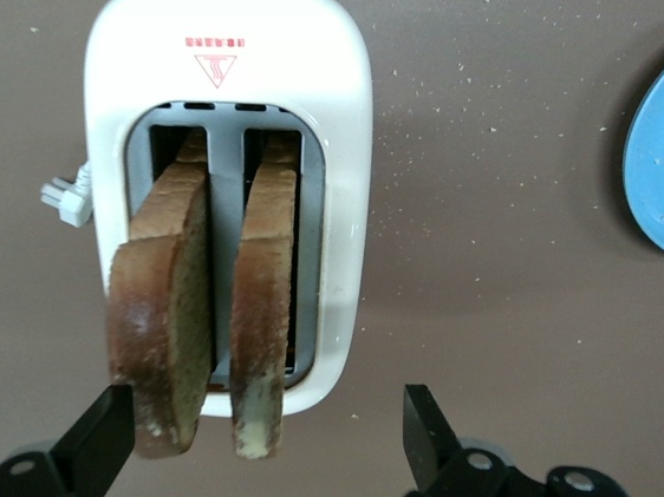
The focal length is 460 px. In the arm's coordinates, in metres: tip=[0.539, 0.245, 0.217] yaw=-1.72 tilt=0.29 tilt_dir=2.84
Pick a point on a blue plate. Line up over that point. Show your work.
Blue plate: pixel (648, 156)
Going straight down, the gripper lands at: (270, 394)
Error right in the image: about 0.266 m
Error up in the image: about 0.032 m
Image right, in the arm's axes = (cos(yaw), sin(yaw)) = (cos(-1.72), sin(-1.72)) = (-0.149, -0.989)
Image up, in the arm's axes = (-sin(yaw), cos(yaw)) = (0.989, -0.149)
Move = error right * image right + error up * image up = 0.266 * (-0.149, -0.989) + 0.032 * (0.989, -0.149) = (-0.008, -0.268) m
Goal = tip + move = (0.539, 0.245) + (-0.008, -0.268) = (0.531, -0.023) m
Length of the move = sqrt((-0.008)^2 + (-0.268)^2) = 0.268 m
Lined up before the move (within 0.02 m)? 0.268 >= 0.02, so no
